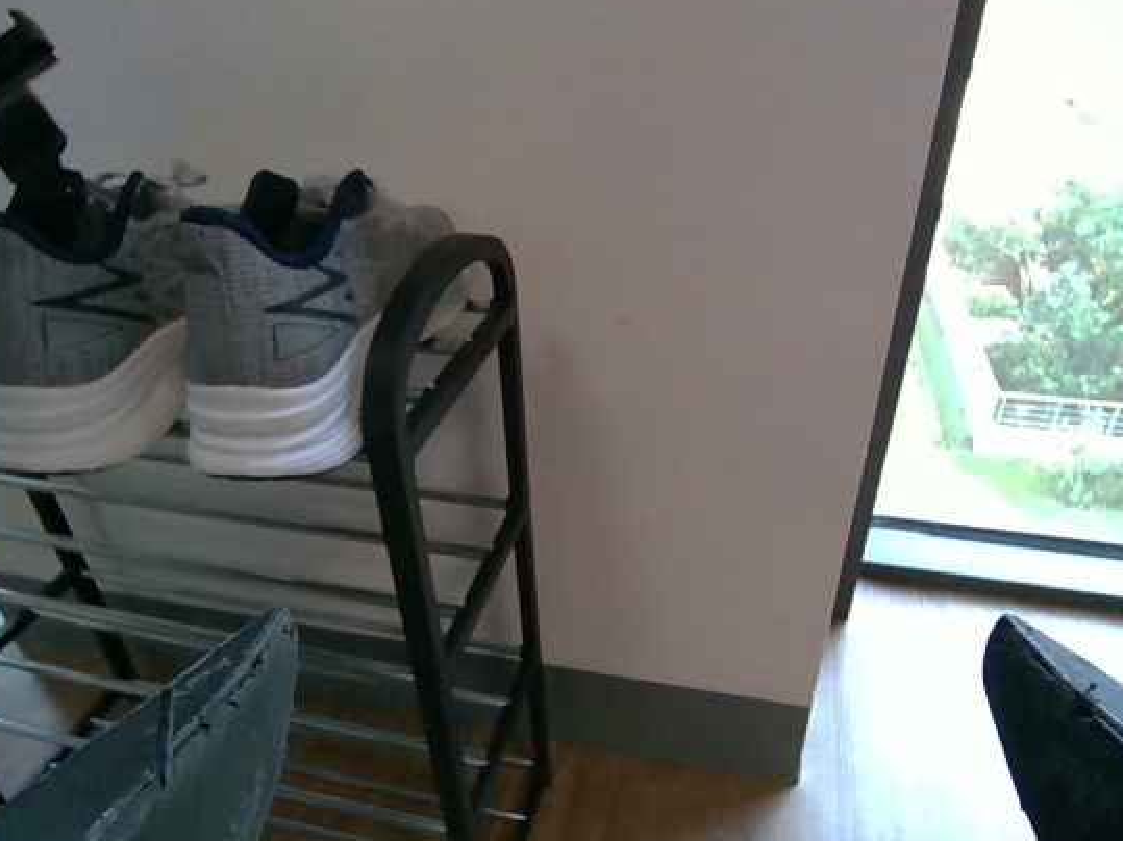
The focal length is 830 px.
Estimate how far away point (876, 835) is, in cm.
78.6
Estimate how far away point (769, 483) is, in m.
0.628
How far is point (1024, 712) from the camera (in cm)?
9.1
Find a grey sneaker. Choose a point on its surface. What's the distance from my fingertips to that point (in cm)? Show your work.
Where the fingertips would meet: pixel (638, 637), depth ≈ 10.0 cm
Grey sneaker: pixel (69, 275), depth ≈ 35.8 cm
Forward = object depth - fingertip depth = 35.8 - 10.0 = 25.8 cm
Right of the fingertips ≈ -22.7 cm
Down from the fingertips ≈ -9.9 cm
Total distance = sqrt(forward^2 + right^2 + down^2) = sqrt(25.8^2 + (-22.7)^2 + (-9.9)^2) = 35.8 cm
